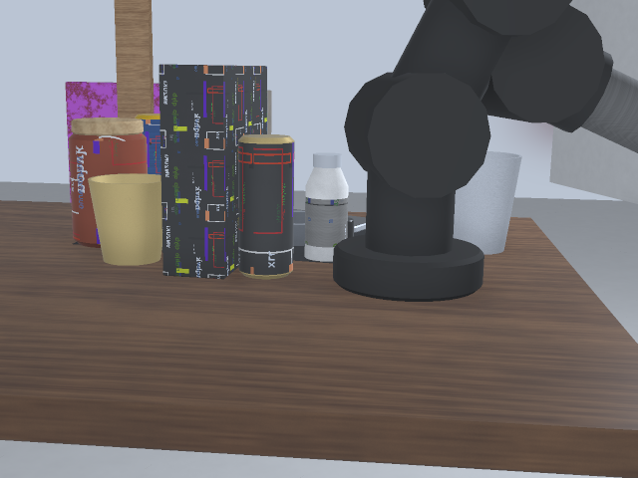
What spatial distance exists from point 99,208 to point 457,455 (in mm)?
484

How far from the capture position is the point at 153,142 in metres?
1.087

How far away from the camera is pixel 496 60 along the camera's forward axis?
738mm

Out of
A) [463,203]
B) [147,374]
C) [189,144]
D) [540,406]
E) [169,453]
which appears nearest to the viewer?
[540,406]

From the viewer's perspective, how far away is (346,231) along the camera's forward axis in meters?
0.888

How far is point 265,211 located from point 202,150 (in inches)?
3.17

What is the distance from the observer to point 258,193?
0.784 meters

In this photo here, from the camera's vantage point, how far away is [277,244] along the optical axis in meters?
0.796

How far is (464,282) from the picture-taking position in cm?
74.1

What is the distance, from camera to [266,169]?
30.65 inches

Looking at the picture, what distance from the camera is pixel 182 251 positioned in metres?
0.800

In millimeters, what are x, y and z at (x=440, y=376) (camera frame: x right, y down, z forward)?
(80, 91, 556)

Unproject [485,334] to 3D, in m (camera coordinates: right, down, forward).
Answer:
(0.128, 0.073, 0.648)

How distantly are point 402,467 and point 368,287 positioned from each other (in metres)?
1.084

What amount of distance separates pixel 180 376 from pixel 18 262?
379 mm

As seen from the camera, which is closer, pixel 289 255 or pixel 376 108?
pixel 376 108

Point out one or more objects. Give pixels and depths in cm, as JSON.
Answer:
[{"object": "can", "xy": [265, 205], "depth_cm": 78.5}, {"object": "cup", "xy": [487, 202], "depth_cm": 90.6}, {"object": "box", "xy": [204, 161], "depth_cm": 77.9}]

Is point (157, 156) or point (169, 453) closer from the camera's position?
point (157, 156)
